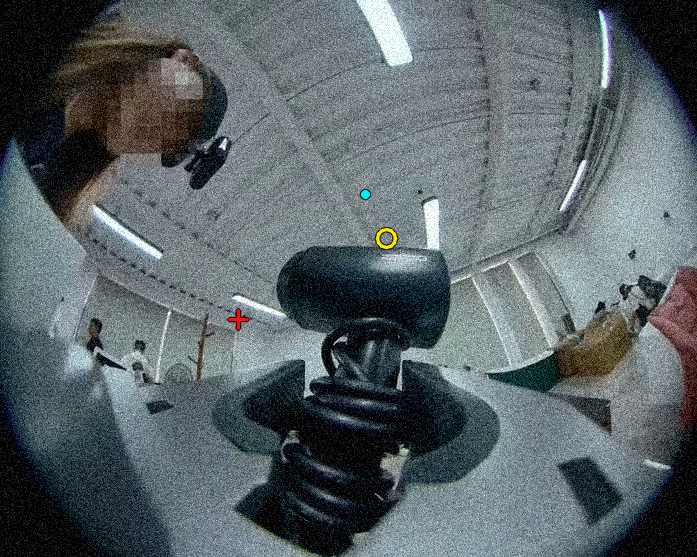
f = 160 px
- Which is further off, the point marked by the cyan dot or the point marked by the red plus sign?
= point marked by the red plus sign
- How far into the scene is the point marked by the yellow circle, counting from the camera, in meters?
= 2.93
